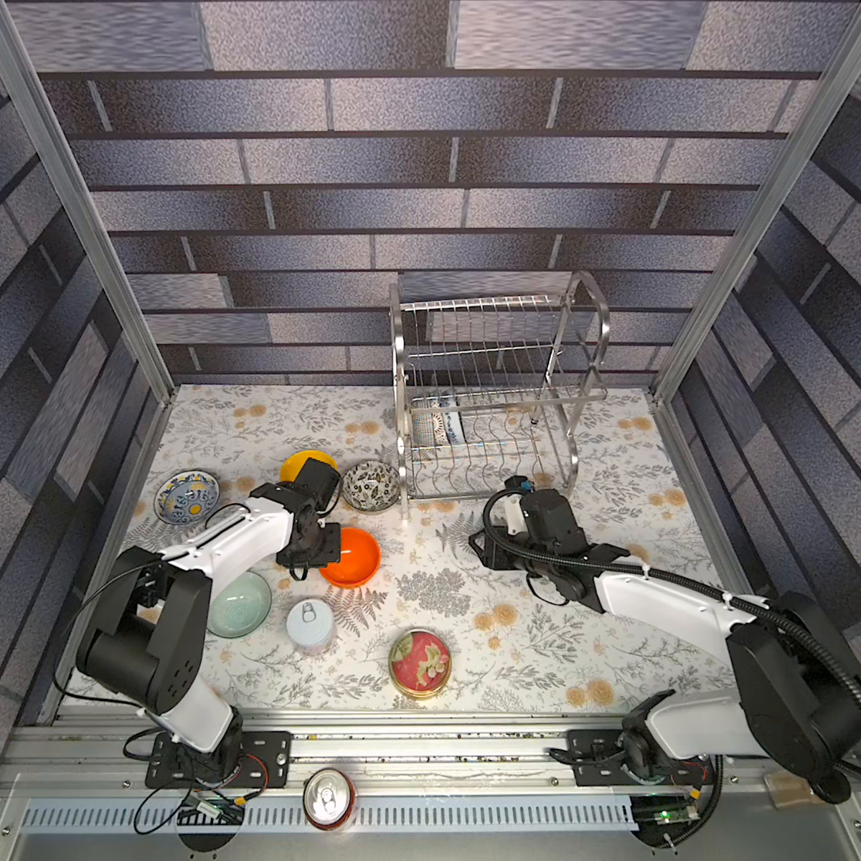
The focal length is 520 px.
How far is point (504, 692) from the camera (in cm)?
82.0
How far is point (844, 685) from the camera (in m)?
0.395
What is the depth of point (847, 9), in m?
0.721
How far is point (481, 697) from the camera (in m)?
0.811
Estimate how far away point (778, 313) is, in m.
0.904
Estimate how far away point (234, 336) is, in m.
1.156
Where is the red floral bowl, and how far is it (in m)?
(420, 662), 0.808 m
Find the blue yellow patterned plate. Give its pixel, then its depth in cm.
(187, 499), 102.7 cm
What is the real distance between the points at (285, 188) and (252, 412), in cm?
49.0
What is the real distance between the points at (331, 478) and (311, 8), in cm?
66.0
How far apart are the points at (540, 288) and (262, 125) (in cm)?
60.6
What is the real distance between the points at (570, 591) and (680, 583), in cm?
13.9
